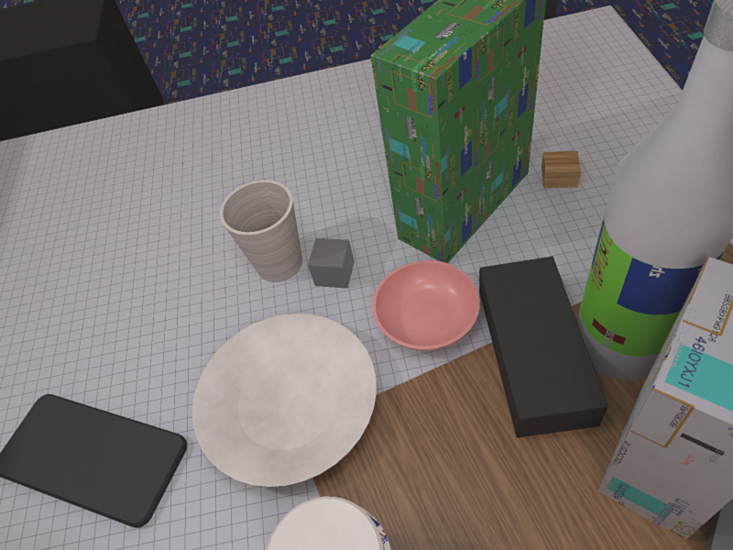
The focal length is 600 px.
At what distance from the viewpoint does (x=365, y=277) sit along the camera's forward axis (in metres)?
0.591

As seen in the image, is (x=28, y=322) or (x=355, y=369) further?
(x=28, y=322)

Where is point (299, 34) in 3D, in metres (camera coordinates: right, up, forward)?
(-0.261, 0.932, 2.321)

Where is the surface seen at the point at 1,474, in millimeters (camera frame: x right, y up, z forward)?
(-310, -169, 508)

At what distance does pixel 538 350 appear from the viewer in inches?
18.61

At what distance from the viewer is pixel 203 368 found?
21.78 inches

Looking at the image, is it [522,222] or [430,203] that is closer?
[430,203]

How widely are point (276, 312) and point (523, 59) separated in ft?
1.048

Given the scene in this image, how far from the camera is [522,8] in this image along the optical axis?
0.467 metres

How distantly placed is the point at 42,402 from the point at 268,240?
253 millimetres

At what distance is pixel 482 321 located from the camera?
0.542 m

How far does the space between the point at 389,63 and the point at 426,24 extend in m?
0.052

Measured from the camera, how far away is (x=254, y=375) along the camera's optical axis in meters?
0.533

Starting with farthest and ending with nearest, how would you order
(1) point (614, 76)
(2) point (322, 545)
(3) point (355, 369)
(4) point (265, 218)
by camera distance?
(1) point (614, 76), (4) point (265, 218), (3) point (355, 369), (2) point (322, 545)

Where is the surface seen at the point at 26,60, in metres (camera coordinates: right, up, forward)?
(-0.947, 0.598, 1.665)

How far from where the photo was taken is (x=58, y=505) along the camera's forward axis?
49.3cm

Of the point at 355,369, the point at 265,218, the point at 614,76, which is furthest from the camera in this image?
the point at 614,76

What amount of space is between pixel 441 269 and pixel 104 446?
33.3cm

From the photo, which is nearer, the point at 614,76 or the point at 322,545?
the point at 322,545

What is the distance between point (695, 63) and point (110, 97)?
1815mm

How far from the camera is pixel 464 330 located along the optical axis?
511 mm

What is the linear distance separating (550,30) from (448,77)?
0.450 meters

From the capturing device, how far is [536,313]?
49.3cm
